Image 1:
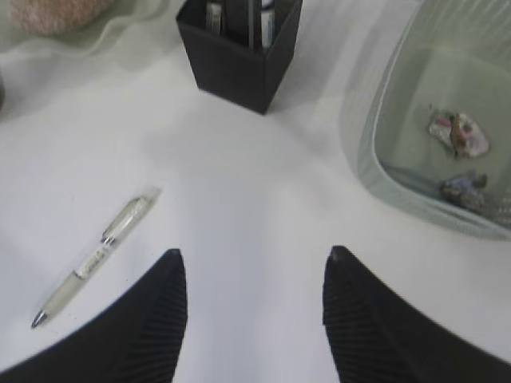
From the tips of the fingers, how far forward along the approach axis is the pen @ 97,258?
Looks like 17.7cm.
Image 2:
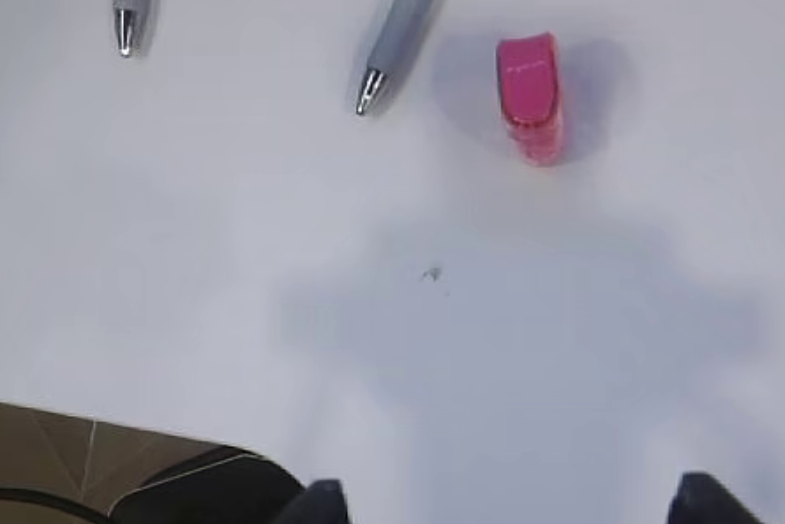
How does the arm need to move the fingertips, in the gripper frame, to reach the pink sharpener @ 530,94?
Approximately 1.2cm to the right, 2.5cm up and 17.5cm forward.
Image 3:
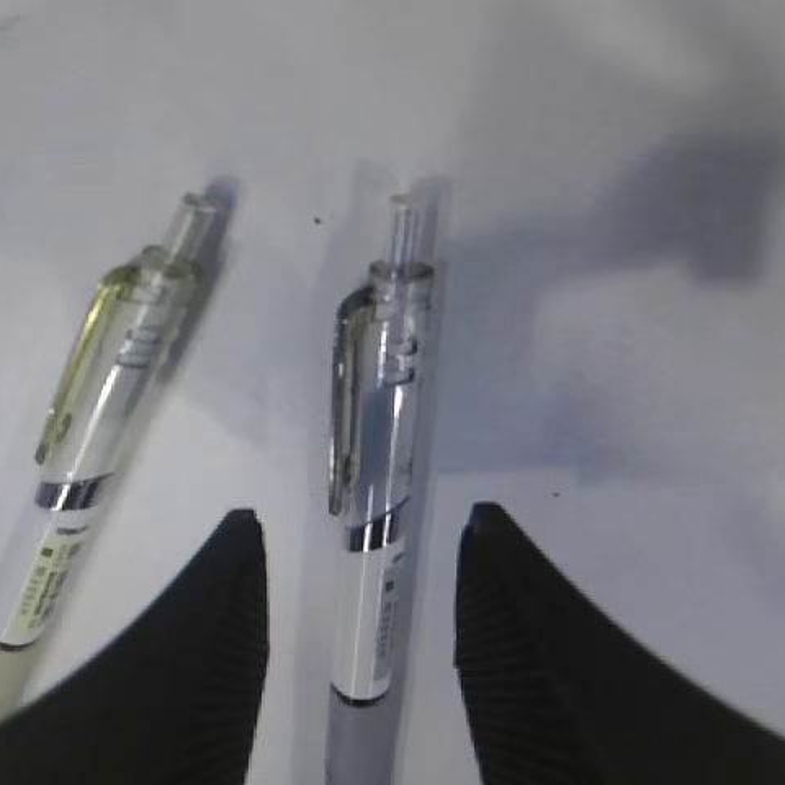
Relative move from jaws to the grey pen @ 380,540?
0.5cm to the right, 1.5cm down and 1.8cm forward to reach the grey pen @ 380,540.
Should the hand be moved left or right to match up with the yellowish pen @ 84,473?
Looks like left.
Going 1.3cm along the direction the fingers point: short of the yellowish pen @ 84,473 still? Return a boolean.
true
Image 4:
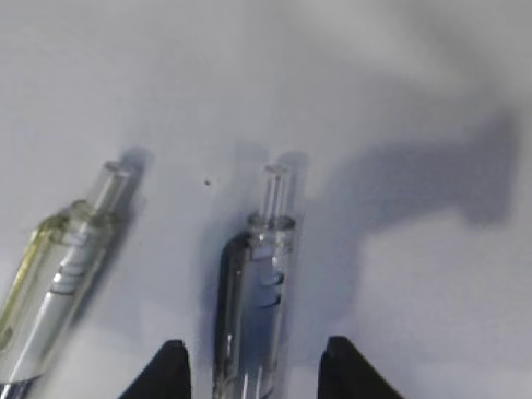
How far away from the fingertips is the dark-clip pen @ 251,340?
Around 0.3cm to the dark-clip pen @ 251,340.
